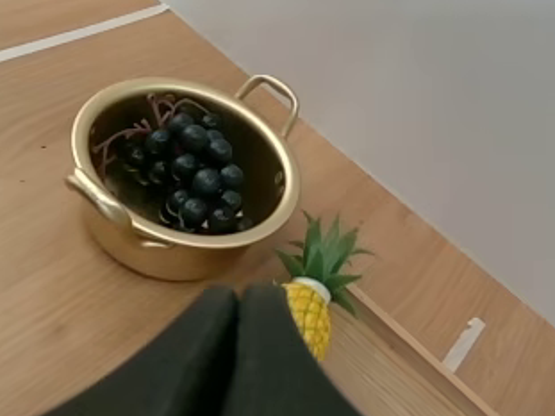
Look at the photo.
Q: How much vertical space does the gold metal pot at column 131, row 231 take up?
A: 8.8 cm.
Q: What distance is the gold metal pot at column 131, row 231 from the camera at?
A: 43.1 cm.
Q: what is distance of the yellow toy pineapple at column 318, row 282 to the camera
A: 47.0 cm.
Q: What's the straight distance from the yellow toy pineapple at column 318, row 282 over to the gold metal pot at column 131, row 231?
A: 13.0 cm.
